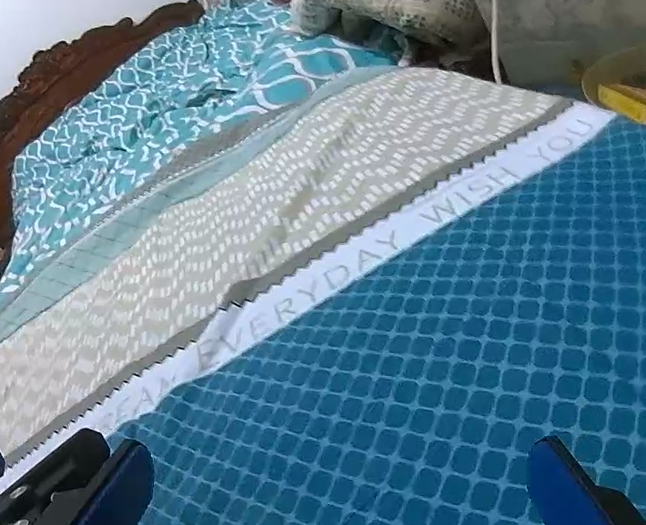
point-to-point distance the surface at [1, 200]–the surface at [154, 350] (cm): 214.0
the surface at [638, 499] camera range (cm): 10.8
farther one between the surface at [154, 350] and the surface at [119, 82]: surface at [119, 82]
